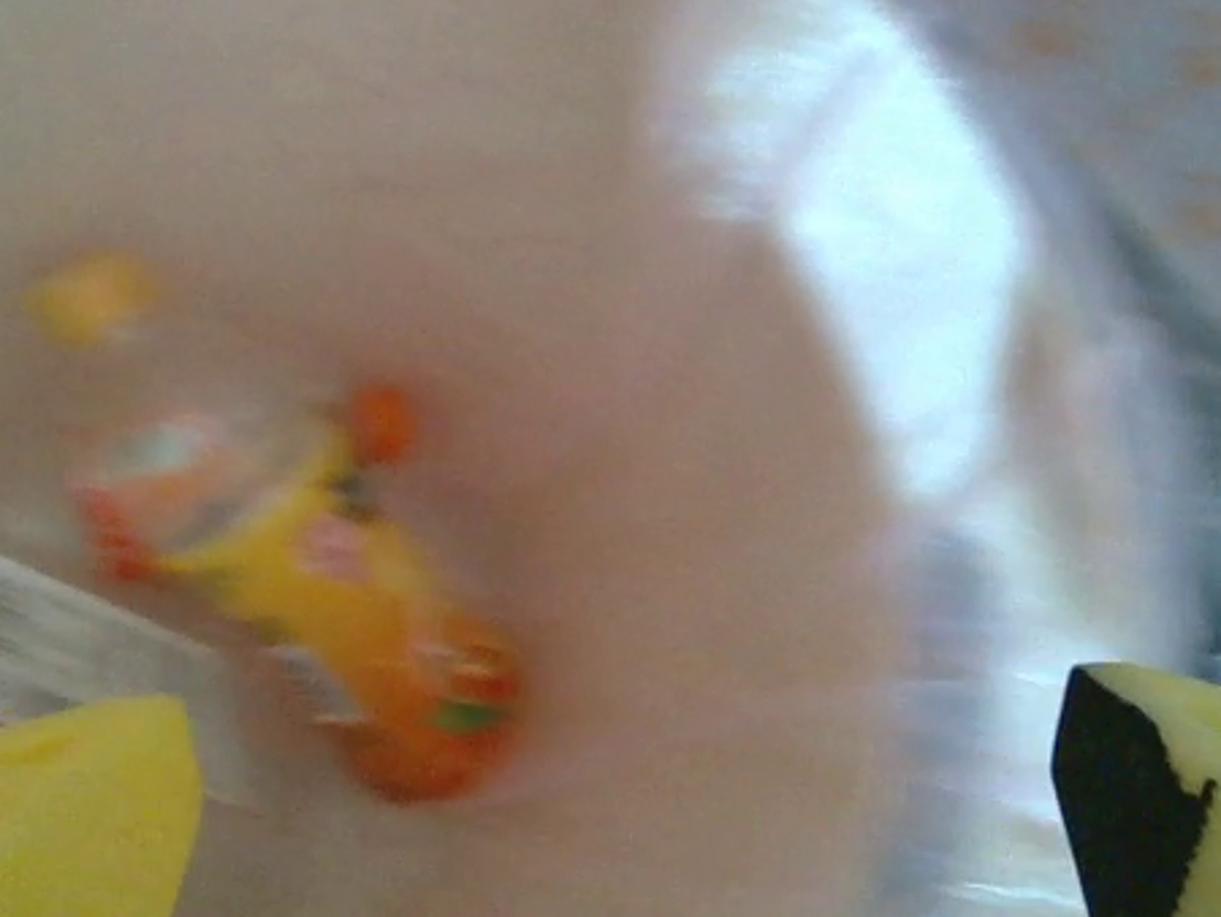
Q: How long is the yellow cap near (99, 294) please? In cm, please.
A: Approx. 3.2 centimetres
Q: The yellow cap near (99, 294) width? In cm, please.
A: Approx. 2.2 centimetres
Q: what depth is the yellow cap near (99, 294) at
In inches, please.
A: Approx. 11.5 inches
